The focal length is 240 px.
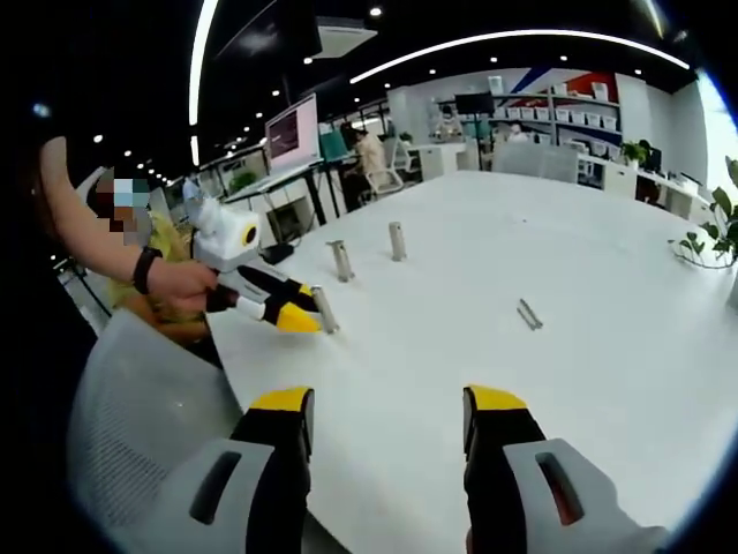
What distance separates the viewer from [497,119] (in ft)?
12.797

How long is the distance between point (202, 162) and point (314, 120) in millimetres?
5270

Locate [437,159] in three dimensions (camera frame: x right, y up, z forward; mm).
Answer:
(792, 1729, 3102)

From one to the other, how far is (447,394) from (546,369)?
0.099 metres

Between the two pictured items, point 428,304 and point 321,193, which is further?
point 321,193

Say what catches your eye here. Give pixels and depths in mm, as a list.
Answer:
- loose cotter pin (529,314): 246 mm

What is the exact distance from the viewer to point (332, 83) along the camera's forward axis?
1492 mm

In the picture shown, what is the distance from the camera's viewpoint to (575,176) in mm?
718

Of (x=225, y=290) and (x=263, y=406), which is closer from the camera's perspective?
(x=263, y=406)

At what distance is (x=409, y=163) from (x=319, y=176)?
6.314ft

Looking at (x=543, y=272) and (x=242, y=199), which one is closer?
(x=543, y=272)

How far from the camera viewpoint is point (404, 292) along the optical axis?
0.331 metres

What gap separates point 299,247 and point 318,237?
0.196ft

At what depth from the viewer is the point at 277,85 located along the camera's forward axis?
3194 millimetres

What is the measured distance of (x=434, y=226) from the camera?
509 millimetres

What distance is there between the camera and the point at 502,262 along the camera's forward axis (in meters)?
0.347

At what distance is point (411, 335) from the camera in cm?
26.3

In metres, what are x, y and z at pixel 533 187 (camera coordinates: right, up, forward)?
(0.537, 0.334, 0.699)
